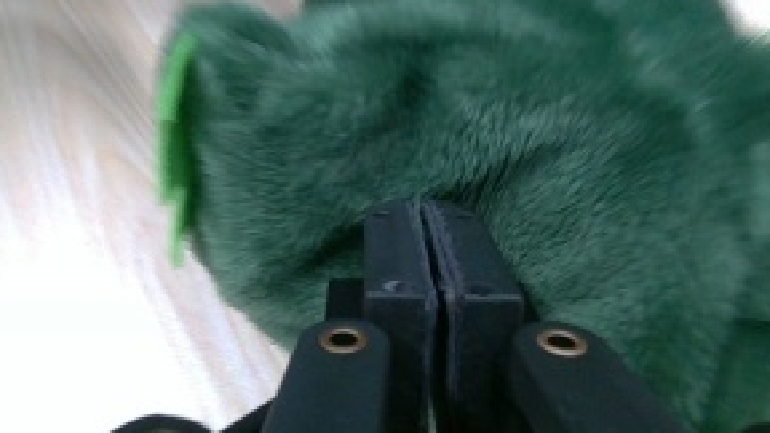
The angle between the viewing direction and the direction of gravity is 31°.
